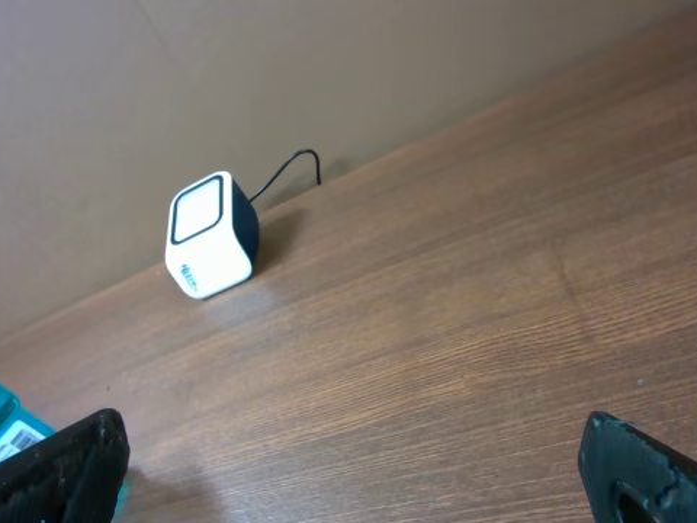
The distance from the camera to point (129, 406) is 441 millimeters.
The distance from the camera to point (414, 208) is 462 millimeters.
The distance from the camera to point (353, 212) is 519 millimeters.
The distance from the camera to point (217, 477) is 319 millimeters.
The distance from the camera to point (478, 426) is 255 millimeters.
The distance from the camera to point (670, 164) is 335 millimeters.
